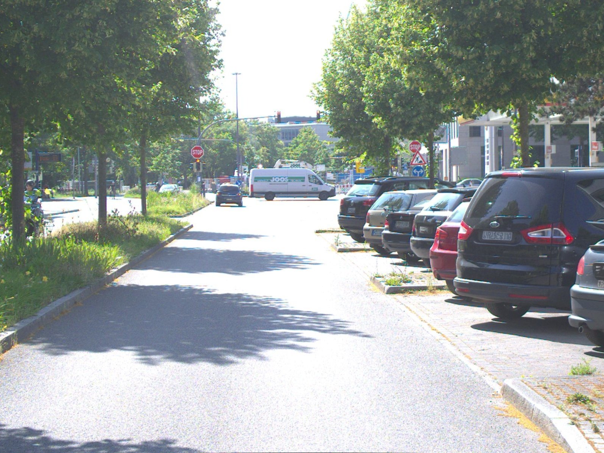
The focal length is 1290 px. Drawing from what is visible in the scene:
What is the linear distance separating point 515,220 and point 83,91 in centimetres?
781

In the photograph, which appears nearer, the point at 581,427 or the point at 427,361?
the point at 581,427

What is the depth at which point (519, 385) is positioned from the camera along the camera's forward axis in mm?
8931

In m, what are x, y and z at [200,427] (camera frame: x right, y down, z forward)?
(-0.61, 1.21, 7.84)

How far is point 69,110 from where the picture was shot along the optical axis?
798 inches

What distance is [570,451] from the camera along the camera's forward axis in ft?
24.1

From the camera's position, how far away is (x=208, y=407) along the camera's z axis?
8.49 metres

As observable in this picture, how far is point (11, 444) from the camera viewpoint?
24.2 ft

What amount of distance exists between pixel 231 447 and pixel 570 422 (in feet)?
6.59

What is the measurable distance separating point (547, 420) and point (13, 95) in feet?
40.2

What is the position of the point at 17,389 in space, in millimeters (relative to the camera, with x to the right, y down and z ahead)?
(-2007, 1145, 9156)

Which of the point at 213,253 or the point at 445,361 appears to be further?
the point at 213,253

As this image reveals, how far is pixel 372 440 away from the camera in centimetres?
751

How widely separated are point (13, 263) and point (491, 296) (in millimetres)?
6179

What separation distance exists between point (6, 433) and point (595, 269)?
5.98 meters

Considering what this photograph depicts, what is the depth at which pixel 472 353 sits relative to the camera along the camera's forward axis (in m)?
11.4

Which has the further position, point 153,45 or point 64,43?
point 153,45

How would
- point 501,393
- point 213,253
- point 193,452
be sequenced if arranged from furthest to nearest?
1. point 213,253
2. point 501,393
3. point 193,452

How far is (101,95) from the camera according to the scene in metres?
18.6

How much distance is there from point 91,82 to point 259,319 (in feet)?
20.1

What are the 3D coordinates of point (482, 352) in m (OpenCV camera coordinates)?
(1.59, 1.10, 11.37)

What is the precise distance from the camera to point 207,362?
10.8 m

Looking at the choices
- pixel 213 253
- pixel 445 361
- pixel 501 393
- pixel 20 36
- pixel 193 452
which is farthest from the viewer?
pixel 213 253
